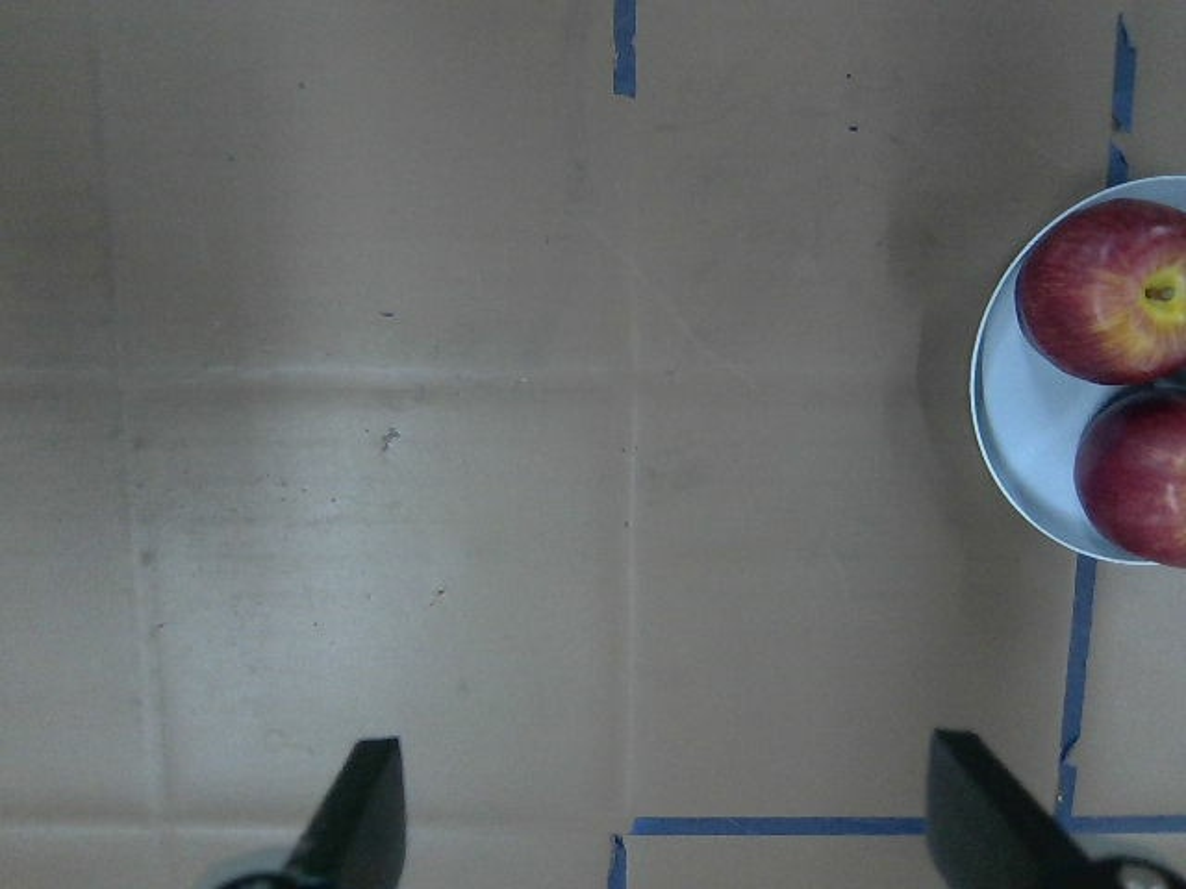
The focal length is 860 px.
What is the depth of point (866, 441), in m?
0.43
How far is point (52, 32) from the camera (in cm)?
39.9
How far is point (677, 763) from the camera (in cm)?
45.2
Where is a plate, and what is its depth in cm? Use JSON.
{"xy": [1031, 408], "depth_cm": 41.4}
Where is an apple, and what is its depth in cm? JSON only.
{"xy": [1101, 282], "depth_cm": 34.5}
